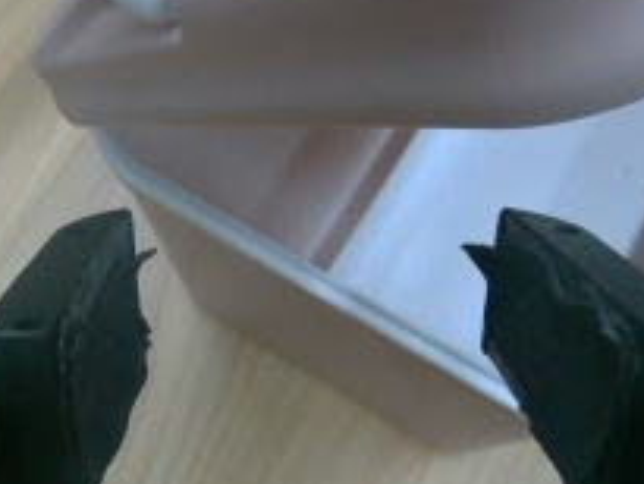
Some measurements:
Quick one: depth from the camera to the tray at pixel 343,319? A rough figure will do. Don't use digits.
seventeen centimetres

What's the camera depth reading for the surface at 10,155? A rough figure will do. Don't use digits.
thirty-one centimetres

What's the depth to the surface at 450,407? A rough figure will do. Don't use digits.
nineteen centimetres

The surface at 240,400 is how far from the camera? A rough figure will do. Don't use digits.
twenty-eight centimetres

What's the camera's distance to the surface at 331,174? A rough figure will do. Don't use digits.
twenty centimetres

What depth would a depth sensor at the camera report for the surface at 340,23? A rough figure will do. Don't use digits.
nine centimetres

